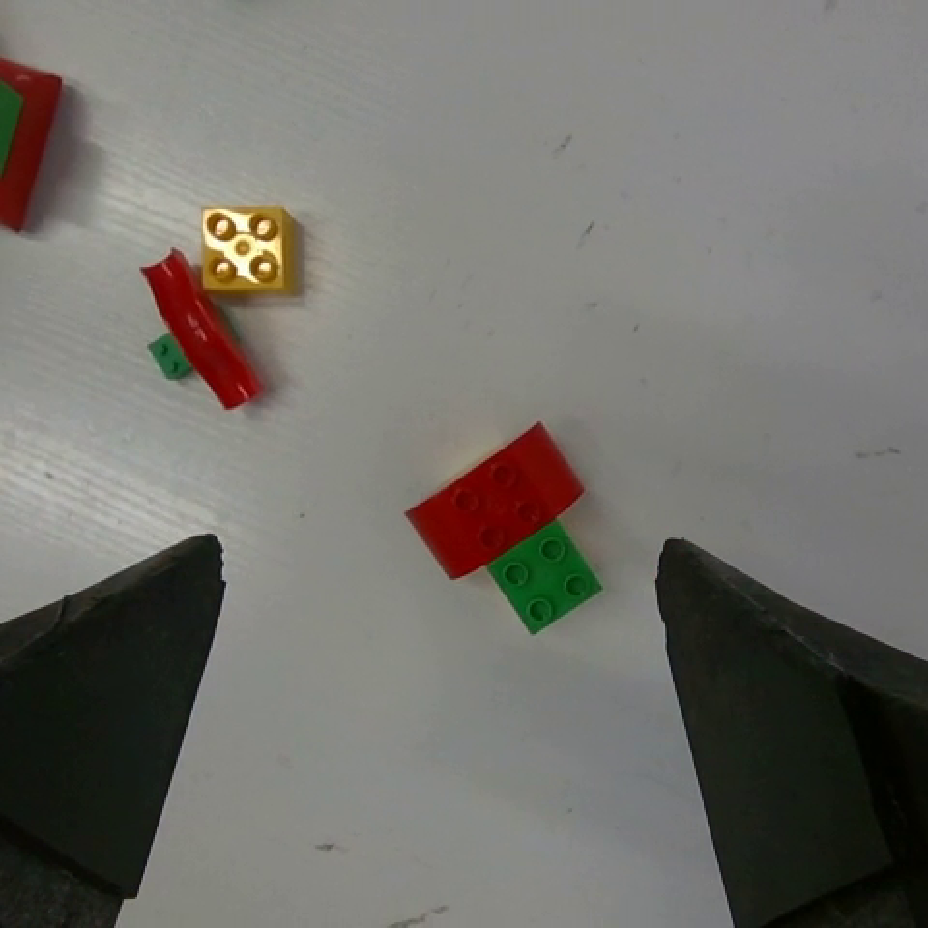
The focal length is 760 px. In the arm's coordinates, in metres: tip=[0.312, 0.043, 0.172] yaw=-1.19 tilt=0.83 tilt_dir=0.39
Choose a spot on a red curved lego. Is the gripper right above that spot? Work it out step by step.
Red curved lego: pixel (493, 507)
Where the gripper would land: (455, 497)
Offset right in the image ≈ 0.014 m
Offset up in the image ≈ -0.003 m
Image right, in the arm's axes = (cos(yaw), sin(yaw)) = (cos(-1.19), sin(-1.19)) = (0.372, -0.928)
Image up, in the arm's axes = (-sin(yaw), cos(yaw)) = (0.928, 0.372)
Move = offset right × image right + offset up × image up = 0.014 × (0.372, -0.928) + (-0.003) × (0.928, 0.372) = (0.002, -0.014) m
New position = tip + move = (0.312, 0.043) + (0.002, -0.014) = (0.314, 0.029) m
Length of the move = √(0.002² + (-0.014)²) = 0.014 m
Lined up (within 0.02 m)? 0.014 < 0.02, so yes
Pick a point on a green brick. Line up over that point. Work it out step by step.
Green brick: pixel (546, 575)
Where the gripper would land: (455, 497)
Offset right in the image ≈ 0.033 m
Offset up in the image ≈ -0.028 m
Image right, in the arm's axes = (cos(yaw), sin(yaw)) = (cos(-1.19), sin(-1.19)) = (0.372, -0.928)
Image up, in the arm's axes = (-sin(yaw), cos(yaw)) = (0.928, 0.372)
Move = offset right × image right + offset up × image up = 0.033 × (0.372, -0.928) + (-0.028) × (0.928, 0.372) = (-0.014, -0.041) m
New position = tip + move = (0.312, 0.043) + (-0.014, -0.041) = (0.298, 0.002) m
Length of the move = √((-0.014)² + (-0.041)²) = 0.043 m
Already lined up (within 0.02 m)? 0.043 ≥ 0.02, so no
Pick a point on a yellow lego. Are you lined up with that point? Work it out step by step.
Yellow lego: pixel (248, 240)
Where the gripper would land: (455, 497)
Offset right in the image ≈ -0.079 m
Offset up in the image ≈ 0.096 m
Image right, in the arm's axes = (cos(yaw), sin(yaw)) = (cos(-1.19), sin(-1.19)) = (0.372, -0.928)
Image up, in the arm's axes = (-sin(yaw), cos(yaw)) = (0.928, 0.372)
Move = offset right × image right + offset up × image up = -0.079 × (0.372, -0.928) + 0.096 × (0.928, 0.372) = (0.060, 0.109) m
New position = tip + move = (0.312, 0.043) + (0.060, 0.109) = (0.372, 0.152) m
Length of the move = √(0.060² + 0.109²) = 0.124 m
Lined up (within 0.02 m)? 0.124 ≥ 0.02, so no
